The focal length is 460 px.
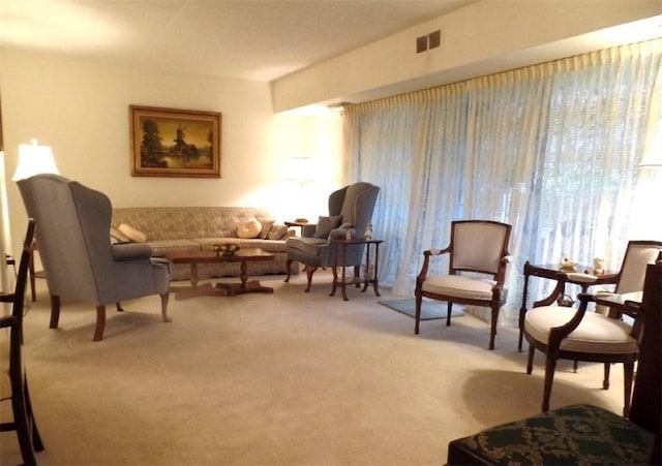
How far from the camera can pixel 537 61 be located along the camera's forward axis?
3.63m

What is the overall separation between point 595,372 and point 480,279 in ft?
3.43

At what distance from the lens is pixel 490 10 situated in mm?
3455

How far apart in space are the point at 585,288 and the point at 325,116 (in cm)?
489

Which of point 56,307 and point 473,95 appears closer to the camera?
point 56,307

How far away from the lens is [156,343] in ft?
11.1

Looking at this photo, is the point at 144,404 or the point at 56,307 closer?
the point at 144,404

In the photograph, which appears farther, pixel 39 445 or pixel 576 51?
pixel 576 51

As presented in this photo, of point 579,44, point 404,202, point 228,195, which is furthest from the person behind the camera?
point 228,195

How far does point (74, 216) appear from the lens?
317 cm

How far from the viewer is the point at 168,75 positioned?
242 inches

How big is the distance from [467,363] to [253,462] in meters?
1.74

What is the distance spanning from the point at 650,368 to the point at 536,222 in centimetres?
251

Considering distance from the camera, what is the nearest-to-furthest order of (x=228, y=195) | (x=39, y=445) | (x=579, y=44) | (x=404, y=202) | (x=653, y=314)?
(x=653, y=314), (x=39, y=445), (x=579, y=44), (x=404, y=202), (x=228, y=195)

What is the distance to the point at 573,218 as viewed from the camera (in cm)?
356

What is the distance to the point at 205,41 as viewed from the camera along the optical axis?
481 cm

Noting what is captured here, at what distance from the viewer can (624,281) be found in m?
2.89

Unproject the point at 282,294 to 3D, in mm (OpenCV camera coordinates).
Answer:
(-521, 672, 5004)

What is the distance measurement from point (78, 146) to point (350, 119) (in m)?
3.44

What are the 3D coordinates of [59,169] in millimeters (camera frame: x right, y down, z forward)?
(-3326, -773, 5660)

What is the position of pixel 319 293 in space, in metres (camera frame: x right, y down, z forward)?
(-0.13, 0.67, 5.11)

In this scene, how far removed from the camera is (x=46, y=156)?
4363 mm

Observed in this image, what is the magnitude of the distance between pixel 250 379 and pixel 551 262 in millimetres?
2491
